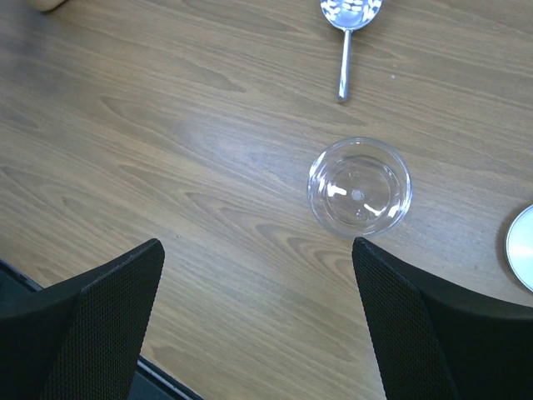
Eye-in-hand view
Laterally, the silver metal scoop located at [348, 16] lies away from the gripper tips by 8.3 centimetres to the right.
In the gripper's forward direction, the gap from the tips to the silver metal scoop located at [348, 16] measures 24.9 centimetres.
